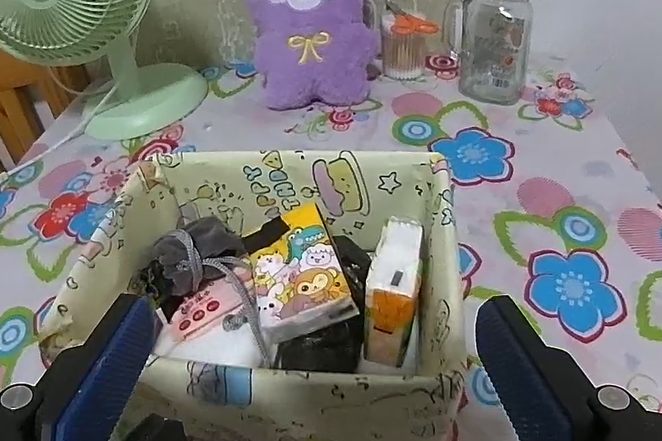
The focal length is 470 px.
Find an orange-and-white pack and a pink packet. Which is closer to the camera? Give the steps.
Orange-and-white pack: at (392, 293), depth ≈ 21.7 cm
Pink packet: at (204, 309), depth ≈ 27.0 cm
Comparison: 21.7 < 27.0
Answer: orange-and-white pack
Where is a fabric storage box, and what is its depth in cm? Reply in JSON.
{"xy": [241, 402], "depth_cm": 17.1}
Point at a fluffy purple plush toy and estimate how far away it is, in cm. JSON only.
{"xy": [309, 21], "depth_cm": 48.1}
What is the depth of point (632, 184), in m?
0.36
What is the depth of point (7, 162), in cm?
79.7
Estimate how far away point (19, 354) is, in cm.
28.7
